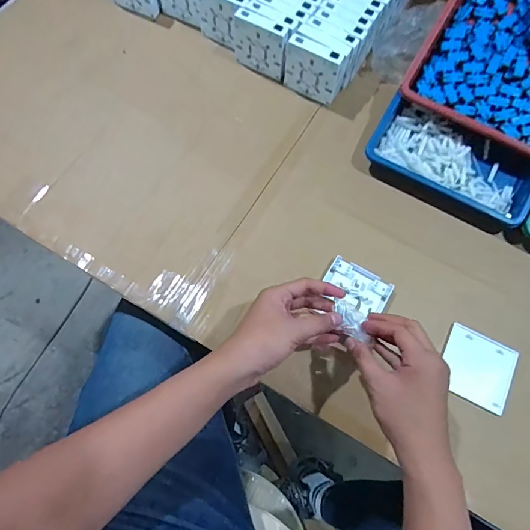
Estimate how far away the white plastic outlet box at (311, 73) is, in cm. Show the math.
Opposite edges: (285, 56), (341, 81)
Actual span ≈ 9.6 cm
Apparent span = √((341 - 285)² + (81 - 56)²) = 61 px
Focal length ≈ 410 px
Depth = focal length × actual span / apparent span = 410 × 9.6 / 61 = 64.5 cm
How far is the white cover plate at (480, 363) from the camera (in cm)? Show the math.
Opposite edges: (442, 352), (511, 385)
Actual span ≈ 9.7 cm
Apparent span = √((511 - 442)² + (385 - 352)²) = 76 px
Depth = focal length × actual span / apparent span = 410 × 9.7 / 76 = 52.3 cm
